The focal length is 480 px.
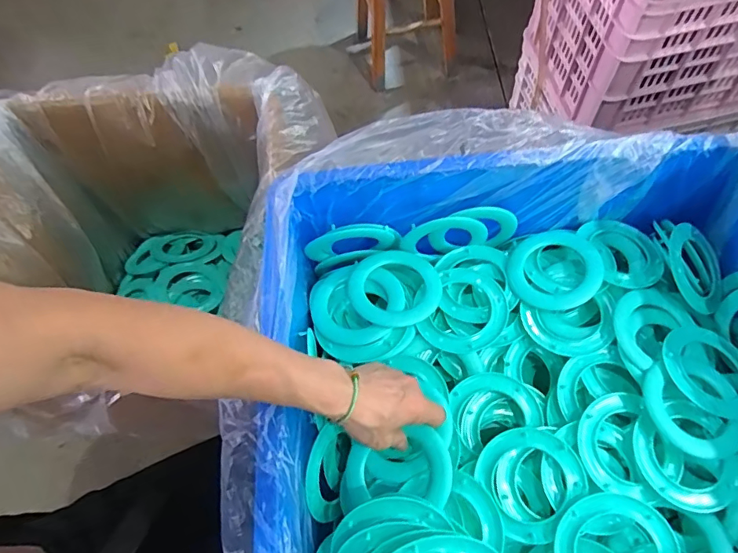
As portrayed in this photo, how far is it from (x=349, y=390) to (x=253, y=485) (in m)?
0.107

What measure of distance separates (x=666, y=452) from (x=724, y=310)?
0.187 m

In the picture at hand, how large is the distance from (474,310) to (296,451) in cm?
25.2

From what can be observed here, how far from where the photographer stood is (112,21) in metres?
1.572

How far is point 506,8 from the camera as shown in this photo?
202.5cm

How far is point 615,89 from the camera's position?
863mm

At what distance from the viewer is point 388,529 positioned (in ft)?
1.169

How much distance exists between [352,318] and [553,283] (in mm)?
243

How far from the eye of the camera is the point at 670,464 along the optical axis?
45.0 centimetres

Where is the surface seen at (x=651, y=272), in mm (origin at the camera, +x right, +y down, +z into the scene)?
(333, -4, 540)

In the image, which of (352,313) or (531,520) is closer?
(531,520)

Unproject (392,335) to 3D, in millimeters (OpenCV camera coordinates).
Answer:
(27, 67, 524)

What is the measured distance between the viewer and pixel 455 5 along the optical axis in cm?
138.7

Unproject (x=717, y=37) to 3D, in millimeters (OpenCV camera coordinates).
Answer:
(587, -400, 793)

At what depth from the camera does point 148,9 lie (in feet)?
5.149

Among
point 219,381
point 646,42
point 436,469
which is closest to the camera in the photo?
point 219,381

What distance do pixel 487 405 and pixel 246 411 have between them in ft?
0.849

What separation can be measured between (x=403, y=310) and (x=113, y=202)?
57.0 centimetres

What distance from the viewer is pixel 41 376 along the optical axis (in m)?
0.286

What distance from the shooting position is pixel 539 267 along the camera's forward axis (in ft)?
1.863

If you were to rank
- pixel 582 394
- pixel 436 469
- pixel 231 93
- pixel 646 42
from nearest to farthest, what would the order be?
pixel 436 469 → pixel 582 394 → pixel 231 93 → pixel 646 42

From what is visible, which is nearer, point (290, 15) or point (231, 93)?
point (231, 93)

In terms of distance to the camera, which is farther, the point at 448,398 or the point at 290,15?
the point at 290,15
